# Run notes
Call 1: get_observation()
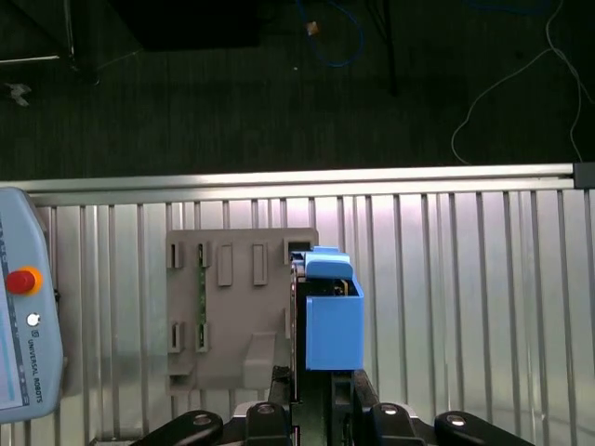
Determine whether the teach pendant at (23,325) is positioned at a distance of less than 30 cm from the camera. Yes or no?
no
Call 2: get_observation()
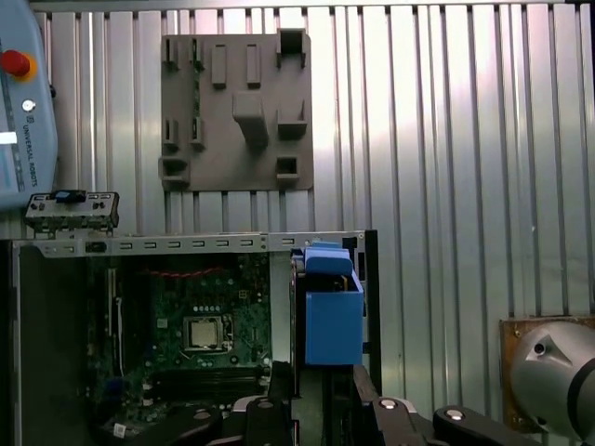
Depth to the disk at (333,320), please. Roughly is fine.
13 cm
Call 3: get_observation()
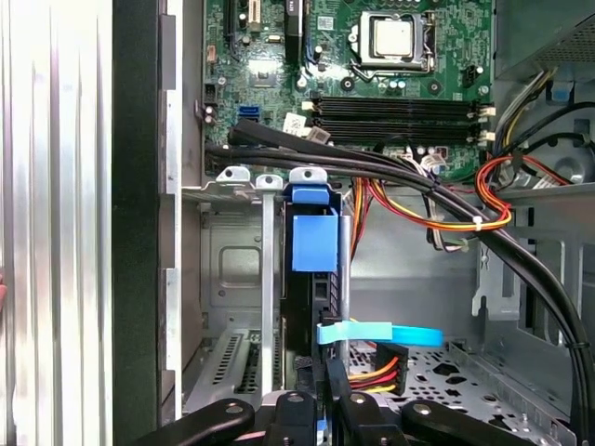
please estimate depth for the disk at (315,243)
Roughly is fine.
17 cm
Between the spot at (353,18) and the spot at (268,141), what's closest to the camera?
the spot at (268,141)
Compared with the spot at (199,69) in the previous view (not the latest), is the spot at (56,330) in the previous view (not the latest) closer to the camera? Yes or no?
yes
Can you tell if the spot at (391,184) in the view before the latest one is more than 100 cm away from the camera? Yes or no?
no
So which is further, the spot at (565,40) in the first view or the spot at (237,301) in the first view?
the spot at (565,40) in the first view
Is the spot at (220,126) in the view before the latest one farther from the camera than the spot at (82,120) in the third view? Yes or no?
yes
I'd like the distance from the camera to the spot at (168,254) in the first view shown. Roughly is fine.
48 cm
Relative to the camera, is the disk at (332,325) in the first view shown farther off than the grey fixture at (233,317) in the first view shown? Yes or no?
no
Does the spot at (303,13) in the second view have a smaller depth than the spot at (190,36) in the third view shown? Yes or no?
no
